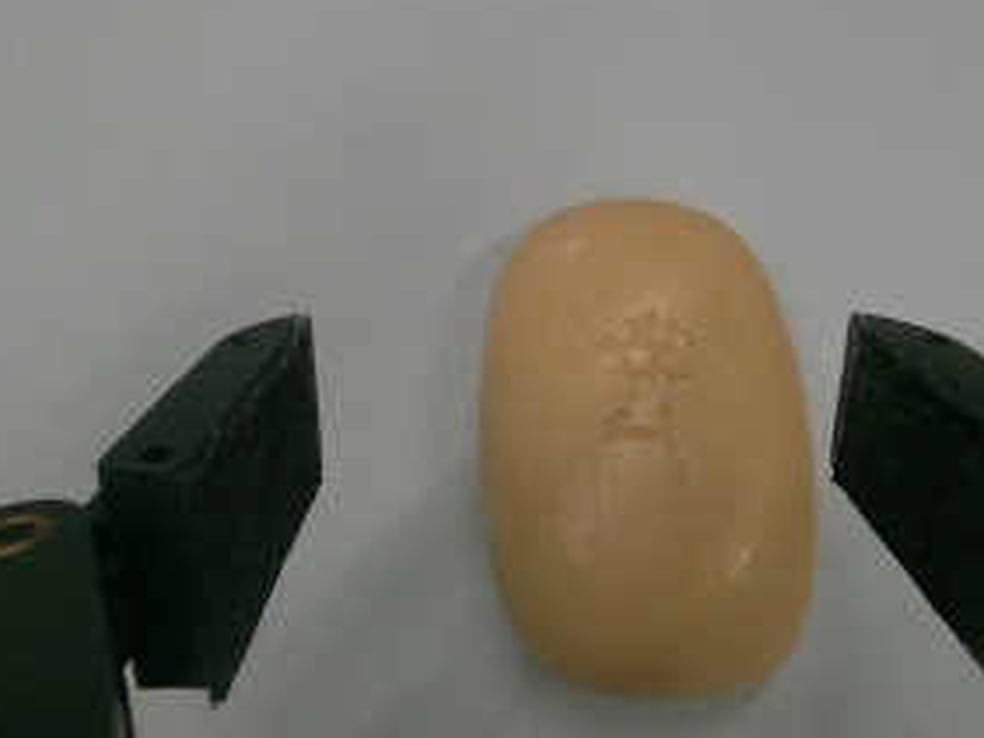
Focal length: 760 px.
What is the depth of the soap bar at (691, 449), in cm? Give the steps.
Real size ≈ 5.7 cm
Endpoints: (481, 449), (810, 449)
Apparent size = 810 - 481 = 329 px
Depth = focal length · real size / apparent size = 760 · 5.7 / 329 = 13.2 cm
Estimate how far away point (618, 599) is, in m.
0.120
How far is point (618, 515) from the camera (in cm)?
12.3
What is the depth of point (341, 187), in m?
0.182
